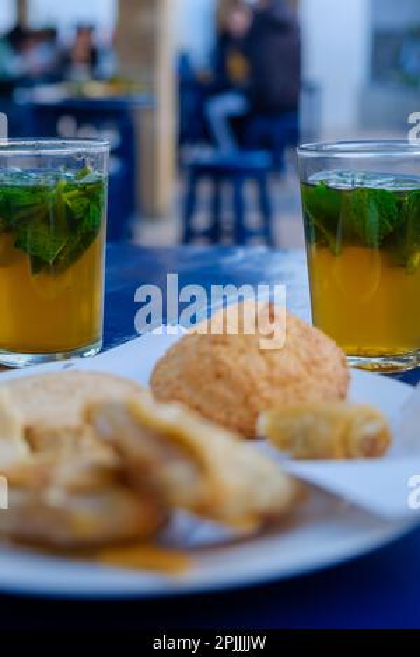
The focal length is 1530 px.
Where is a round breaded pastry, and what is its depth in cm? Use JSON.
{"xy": [251, 366], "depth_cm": 54.0}
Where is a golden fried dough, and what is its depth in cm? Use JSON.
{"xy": [196, 463], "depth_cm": 50.1}
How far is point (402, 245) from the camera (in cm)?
58.3
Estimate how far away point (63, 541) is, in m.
0.501
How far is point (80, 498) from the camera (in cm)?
50.0
